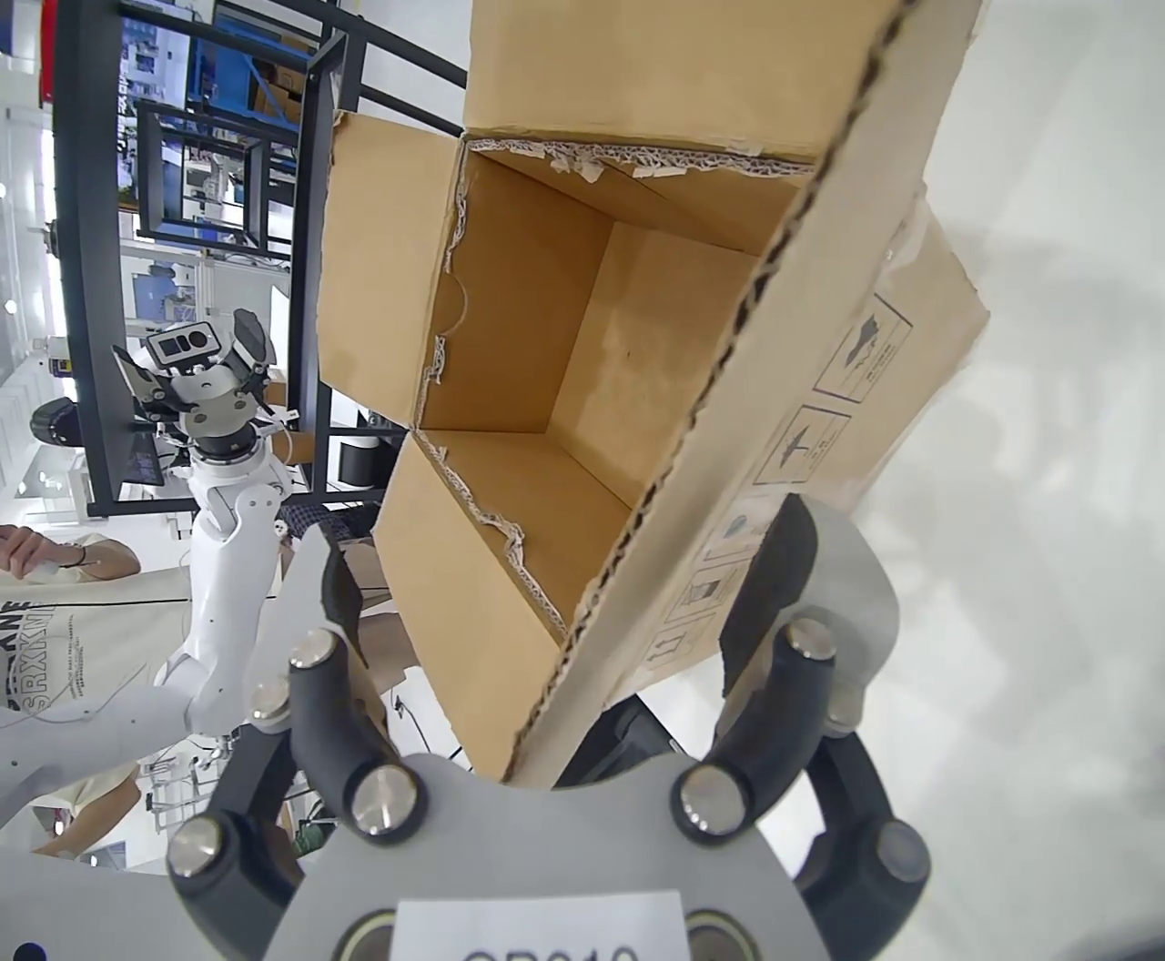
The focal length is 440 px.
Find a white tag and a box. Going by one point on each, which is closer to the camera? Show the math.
White tag: pixel (608, 925), depth ≈ 4.8 cm
Box: pixel (596, 335), depth ≈ 41.2 cm
Compare the depths: 4.8 < 41.2
Answer: white tag
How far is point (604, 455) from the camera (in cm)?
41.8
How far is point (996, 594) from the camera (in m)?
0.22
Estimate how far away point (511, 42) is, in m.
0.22
